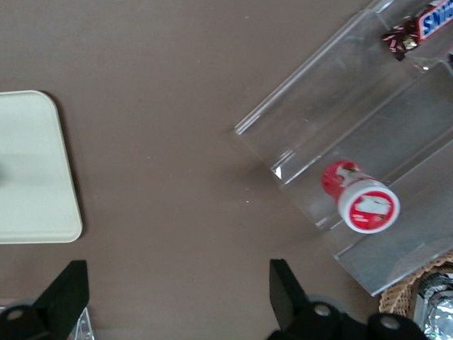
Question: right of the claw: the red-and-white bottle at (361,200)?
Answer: yes

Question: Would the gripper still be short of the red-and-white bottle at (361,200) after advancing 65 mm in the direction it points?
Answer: yes

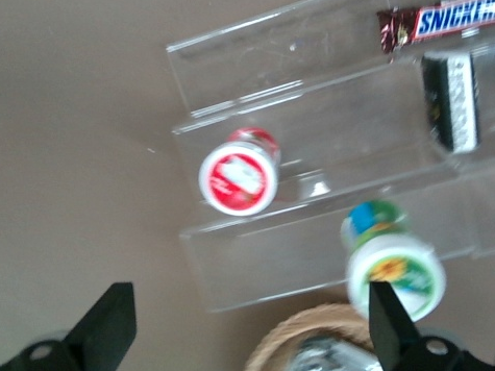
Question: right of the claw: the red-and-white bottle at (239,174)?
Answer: no

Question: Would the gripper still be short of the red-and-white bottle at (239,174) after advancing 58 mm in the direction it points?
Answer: yes

